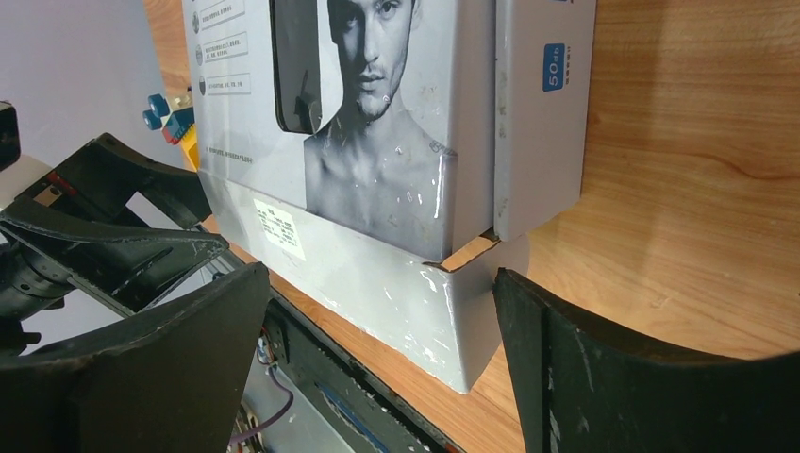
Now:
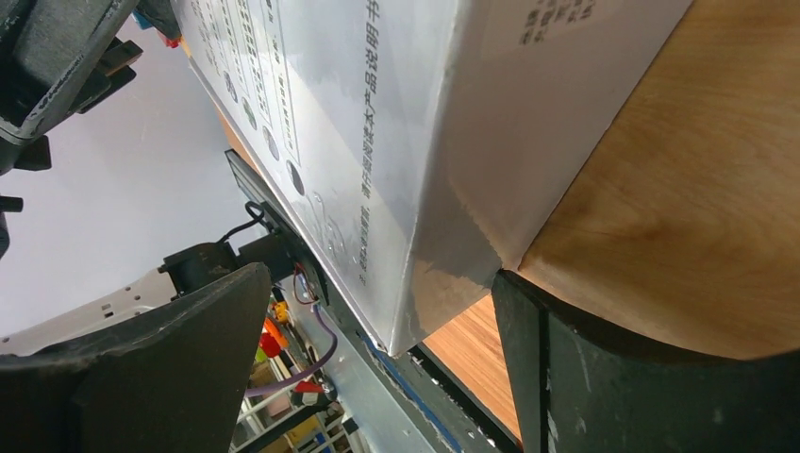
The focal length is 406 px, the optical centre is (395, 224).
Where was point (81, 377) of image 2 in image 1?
on the gripper
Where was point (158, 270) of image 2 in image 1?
hidden
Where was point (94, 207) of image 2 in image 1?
hidden
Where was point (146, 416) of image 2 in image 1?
on the gripper
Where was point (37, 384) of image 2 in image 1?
on the gripper
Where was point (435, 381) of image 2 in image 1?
[384, 409]
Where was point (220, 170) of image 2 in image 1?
hidden
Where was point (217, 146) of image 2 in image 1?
hidden
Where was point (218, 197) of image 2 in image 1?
hidden
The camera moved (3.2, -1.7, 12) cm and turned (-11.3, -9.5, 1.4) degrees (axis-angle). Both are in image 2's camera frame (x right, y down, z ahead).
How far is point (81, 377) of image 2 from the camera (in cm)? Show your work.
In image 1: it moves with the camera, so can't triangulate
Estimated depth ≈ 6.1 cm
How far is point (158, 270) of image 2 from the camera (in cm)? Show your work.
In image 1: hidden, so can't triangulate
Estimated depth ≈ 46.1 cm
